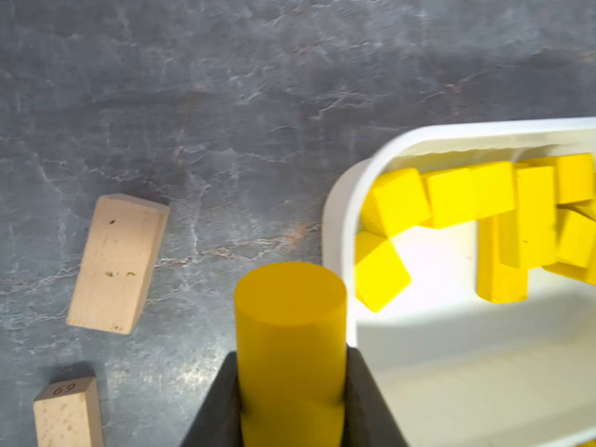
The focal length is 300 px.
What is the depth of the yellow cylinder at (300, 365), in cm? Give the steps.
True span ≈ 2.6 cm
Edges: (237, 366), (345, 365)
Span in pixels = sqrt((345 - 237)^2 + (366 - 365)^2) = 108 px
Distance = focal length * true span / span in pixels = 300 * 2.6 / 108 = 7.2 cm
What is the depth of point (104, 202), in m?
0.142
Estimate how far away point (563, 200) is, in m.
0.198
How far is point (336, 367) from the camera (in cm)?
7.1
